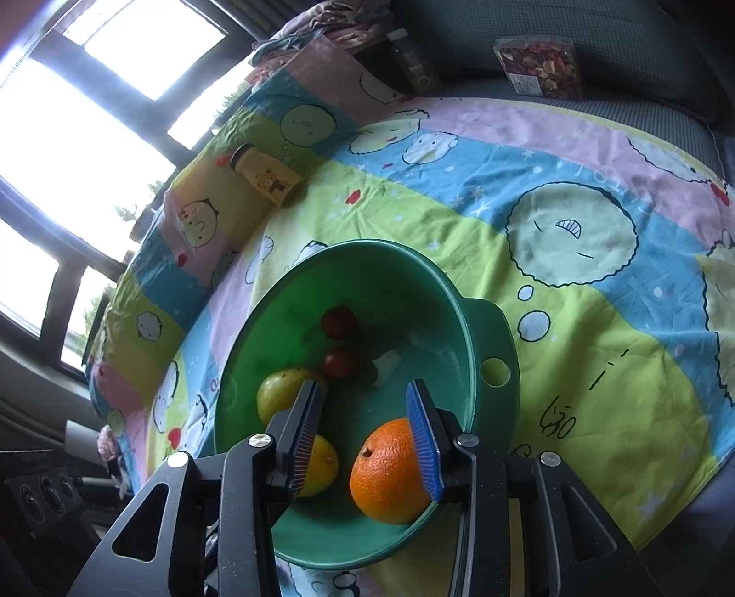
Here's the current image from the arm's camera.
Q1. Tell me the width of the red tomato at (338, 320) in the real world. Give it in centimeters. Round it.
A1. 3

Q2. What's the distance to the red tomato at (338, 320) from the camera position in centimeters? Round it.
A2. 24

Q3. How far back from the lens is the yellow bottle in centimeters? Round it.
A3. 43

